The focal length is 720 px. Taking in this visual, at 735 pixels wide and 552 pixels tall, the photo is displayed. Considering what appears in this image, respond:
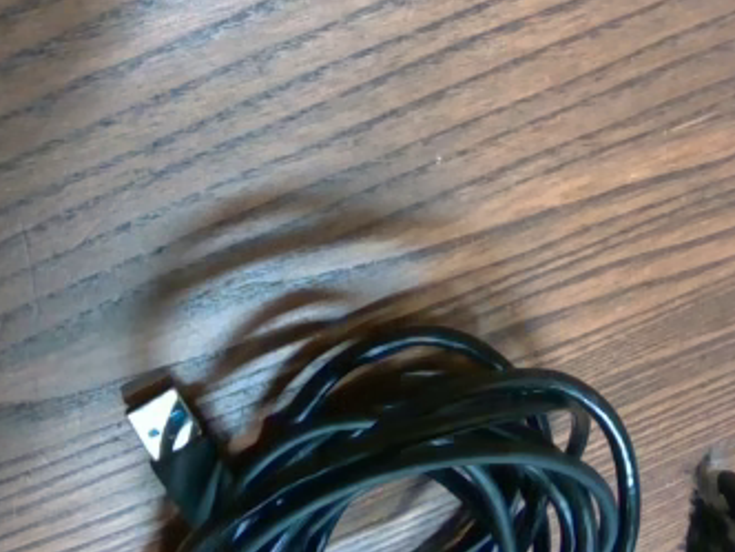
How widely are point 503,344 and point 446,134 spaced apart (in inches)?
2.45

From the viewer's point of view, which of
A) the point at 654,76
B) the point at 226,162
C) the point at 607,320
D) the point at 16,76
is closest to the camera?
the point at 16,76

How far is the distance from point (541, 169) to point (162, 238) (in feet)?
0.281

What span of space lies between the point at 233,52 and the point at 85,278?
5.2 cm

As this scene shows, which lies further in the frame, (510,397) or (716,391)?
(716,391)

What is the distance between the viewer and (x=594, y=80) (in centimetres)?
15.9

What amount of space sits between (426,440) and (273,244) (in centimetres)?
5.0

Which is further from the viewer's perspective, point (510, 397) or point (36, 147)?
point (510, 397)

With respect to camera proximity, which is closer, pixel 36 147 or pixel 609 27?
pixel 36 147

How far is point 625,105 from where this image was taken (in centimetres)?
16.5

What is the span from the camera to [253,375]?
165mm

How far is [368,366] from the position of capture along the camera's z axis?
17.4cm

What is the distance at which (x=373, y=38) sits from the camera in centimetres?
13.7

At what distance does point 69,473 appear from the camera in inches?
6.29

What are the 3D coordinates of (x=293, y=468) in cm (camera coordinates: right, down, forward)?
(-1.4, 3.6, 13.4)

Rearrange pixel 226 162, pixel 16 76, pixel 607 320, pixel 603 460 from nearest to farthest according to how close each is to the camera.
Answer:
1. pixel 16 76
2. pixel 226 162
3. pixel 607 320
4. pixel 603 460

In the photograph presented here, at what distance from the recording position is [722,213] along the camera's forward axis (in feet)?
0.635

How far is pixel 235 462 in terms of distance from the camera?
0.175m

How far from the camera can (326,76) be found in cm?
13.7

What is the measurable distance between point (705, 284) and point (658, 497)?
0.085 metres

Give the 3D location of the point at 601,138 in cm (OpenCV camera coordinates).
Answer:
(5.4, -3.2, 16.7)

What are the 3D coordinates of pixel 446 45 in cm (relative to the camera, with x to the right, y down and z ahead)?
(1.6, -4.6, 14.3)

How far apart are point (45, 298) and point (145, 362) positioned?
2.5cm
